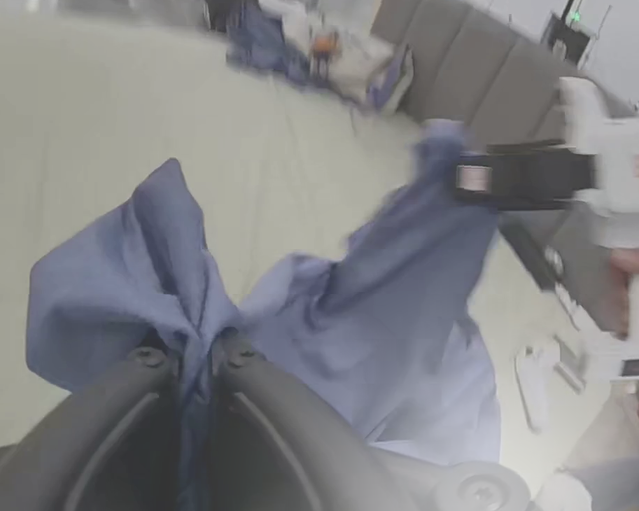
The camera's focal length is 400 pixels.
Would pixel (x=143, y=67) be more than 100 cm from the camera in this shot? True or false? false
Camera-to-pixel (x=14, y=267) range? roughly 29.5 cm
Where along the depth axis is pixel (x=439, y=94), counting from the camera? roughly 94.6 cm
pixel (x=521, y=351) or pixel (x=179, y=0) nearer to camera pixel (x=521, y=351)
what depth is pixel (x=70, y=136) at roughly 43.8 cm
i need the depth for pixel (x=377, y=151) roughly 80.5 cm
